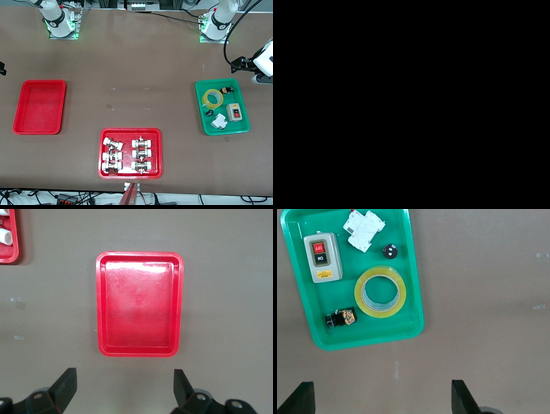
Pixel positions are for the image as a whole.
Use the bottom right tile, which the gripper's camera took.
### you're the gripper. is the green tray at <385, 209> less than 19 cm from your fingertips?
no

